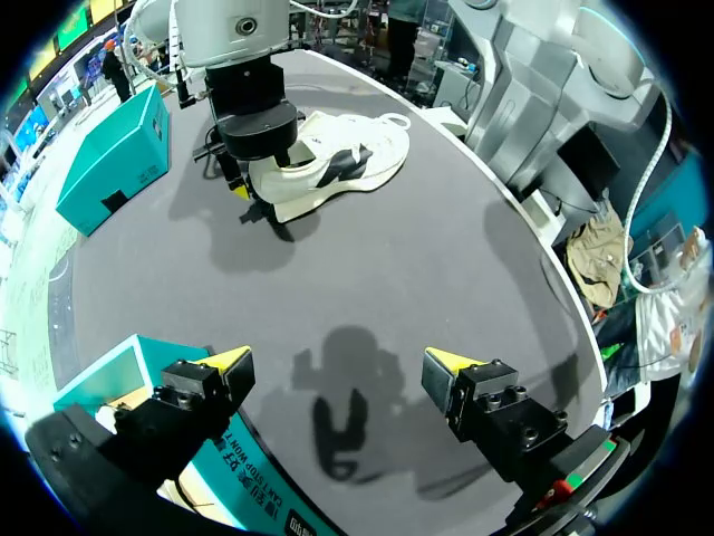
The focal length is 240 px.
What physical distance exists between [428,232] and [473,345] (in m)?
0.188

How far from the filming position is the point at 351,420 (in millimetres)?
249

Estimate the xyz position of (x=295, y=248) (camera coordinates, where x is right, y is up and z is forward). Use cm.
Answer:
(-7.7, 2.7, 33.1)

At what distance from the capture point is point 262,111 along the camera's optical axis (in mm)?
168

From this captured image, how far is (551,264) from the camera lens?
36.8 centimetres

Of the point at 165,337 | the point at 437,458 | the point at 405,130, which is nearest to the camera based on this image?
the point at 437,458

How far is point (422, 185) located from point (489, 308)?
243 millimetres

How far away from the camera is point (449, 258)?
13.58 inches

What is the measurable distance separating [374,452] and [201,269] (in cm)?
35.2

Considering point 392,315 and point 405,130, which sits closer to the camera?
point 392,315

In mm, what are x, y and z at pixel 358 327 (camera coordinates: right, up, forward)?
(12, -77, 295)

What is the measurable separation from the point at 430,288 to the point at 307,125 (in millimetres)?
295

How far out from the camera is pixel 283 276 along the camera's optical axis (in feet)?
1.028

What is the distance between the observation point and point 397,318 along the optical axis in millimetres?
304

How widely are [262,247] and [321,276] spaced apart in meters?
0.098

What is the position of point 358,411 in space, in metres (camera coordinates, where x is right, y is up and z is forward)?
(0.012, -0.178, 0.254)

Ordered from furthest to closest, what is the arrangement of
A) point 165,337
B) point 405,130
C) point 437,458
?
point 405,130 > point 165,337 > point 437,458

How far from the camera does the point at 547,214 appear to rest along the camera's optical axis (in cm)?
73.7

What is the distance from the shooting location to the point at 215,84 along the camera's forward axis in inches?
5.27

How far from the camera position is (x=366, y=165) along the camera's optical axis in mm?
340

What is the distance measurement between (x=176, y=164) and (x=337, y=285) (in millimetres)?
452

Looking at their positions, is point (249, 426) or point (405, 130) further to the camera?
point (405, 130)

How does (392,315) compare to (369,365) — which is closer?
(369,365)
